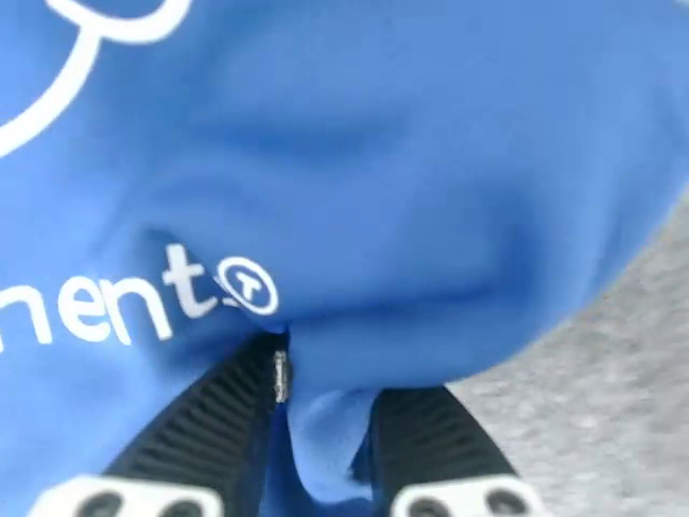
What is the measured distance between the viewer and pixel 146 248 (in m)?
0.122

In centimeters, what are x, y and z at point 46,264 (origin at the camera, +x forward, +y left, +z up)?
(12.4, 7.8, -0.1)

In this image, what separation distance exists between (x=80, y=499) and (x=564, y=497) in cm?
14.0

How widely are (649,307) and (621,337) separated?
10 mm

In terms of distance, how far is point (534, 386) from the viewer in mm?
130

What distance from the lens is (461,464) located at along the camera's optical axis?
8.4 centimetres

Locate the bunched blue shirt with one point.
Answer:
(376, 161)

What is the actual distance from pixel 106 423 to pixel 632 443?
0.494ft

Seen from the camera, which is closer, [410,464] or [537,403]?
[410,464]

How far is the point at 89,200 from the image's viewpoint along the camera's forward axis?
0.120m

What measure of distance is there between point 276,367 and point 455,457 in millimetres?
47

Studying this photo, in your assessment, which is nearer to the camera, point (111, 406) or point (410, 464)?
point (410, 464)

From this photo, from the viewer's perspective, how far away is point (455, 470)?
83mm

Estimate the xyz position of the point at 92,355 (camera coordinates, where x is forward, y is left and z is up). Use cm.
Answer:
(13.1, 7.1, -2.6)

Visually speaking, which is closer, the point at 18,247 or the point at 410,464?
the point at 410,464

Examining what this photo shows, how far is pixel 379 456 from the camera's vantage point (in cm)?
8.8

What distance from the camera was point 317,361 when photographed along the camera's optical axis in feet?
0.376

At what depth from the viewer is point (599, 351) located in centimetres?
12.5
